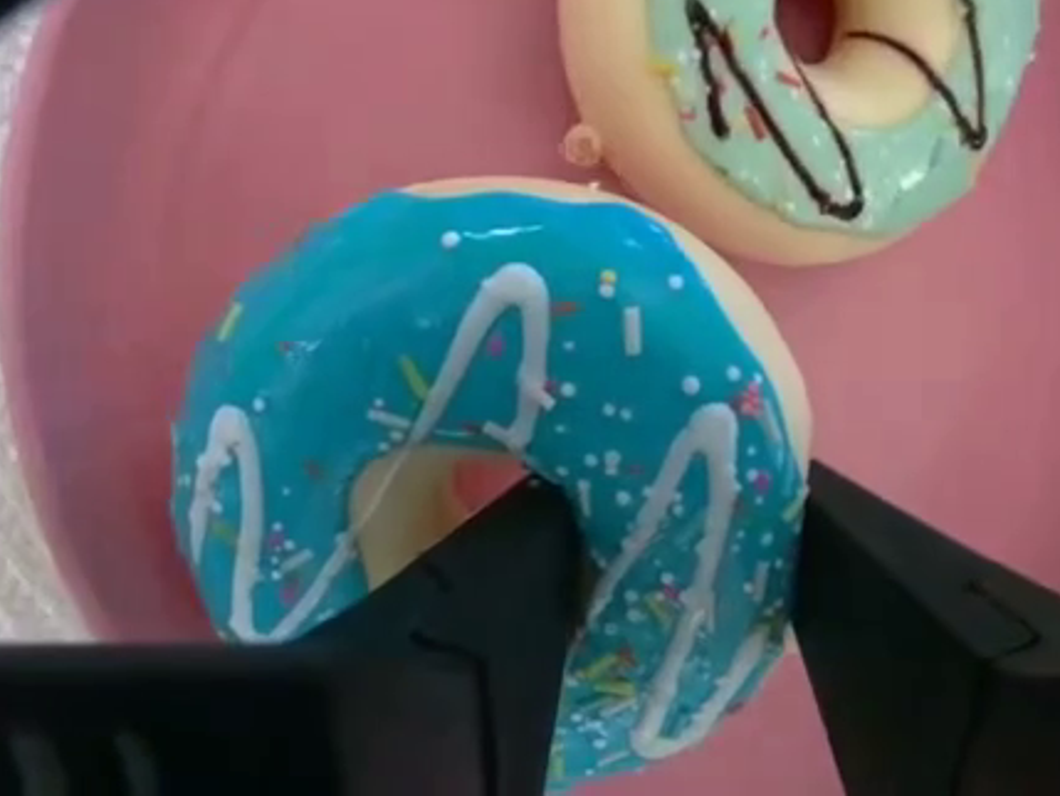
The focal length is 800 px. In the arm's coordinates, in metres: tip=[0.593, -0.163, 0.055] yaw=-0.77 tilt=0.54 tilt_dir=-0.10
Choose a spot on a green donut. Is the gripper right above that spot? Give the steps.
Green donut: pixel (841, 55)
Where the gripper would land: (568, 457)
Error right in the image ≈ 0.032 m
Error up in the image ≈ 0.067 m
Image right, in the arm's axes = (cos(yaw), sin(yaw)) = (cos(-0.77), sin(-0.77)) = (0.718, -0.696)
Image up, in the arm's axes = (-sin(yaw), cos(yaw)) = (0.696, 0.718)
Move = error right × image right + error up × image up = 0.032 × (0.718, -0.696) + 0.067 × (0.696, 0.718) = (0.070, 0.026) m
Target = tip + move = (0.593, -0.163) + (0.070, 0.026) = (0.663, -0.137) m
Length of the move = √(0.070² + 0.026²) = 0.075 m
Lined up (within 0.02 m)? 0.075 ≥ 0.02, so no
